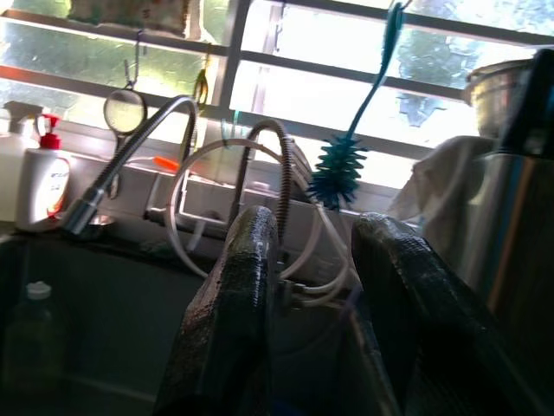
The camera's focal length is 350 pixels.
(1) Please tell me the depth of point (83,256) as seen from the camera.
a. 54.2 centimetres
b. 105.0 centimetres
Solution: a. 54.2 centimetres
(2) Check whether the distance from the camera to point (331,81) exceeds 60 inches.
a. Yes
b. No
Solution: b. No
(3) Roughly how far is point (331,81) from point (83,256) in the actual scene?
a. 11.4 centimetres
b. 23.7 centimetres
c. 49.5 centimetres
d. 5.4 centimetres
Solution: c. 49.5 centimetres
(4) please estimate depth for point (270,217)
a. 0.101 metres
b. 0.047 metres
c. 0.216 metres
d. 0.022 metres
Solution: a. 0.101 metres
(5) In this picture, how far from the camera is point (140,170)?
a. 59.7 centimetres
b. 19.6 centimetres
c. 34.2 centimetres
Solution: a. 59.7 centimetres
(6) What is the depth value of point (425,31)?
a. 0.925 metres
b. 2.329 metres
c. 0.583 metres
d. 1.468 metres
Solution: c. 0.583 metres
